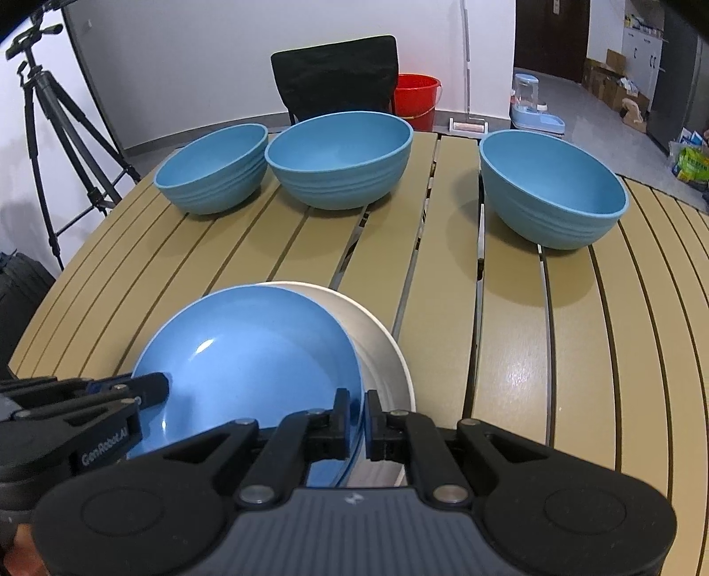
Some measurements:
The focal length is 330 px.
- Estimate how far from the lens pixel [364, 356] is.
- approximately 217 millimeters
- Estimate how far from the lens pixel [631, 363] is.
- approximately 193 millimeters
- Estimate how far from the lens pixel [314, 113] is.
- approximately 829 millimeters
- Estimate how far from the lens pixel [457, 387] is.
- approximately 208 millimeters
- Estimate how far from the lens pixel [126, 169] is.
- approximately 703 millimeters
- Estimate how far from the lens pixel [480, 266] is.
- approximately 275 millimeters
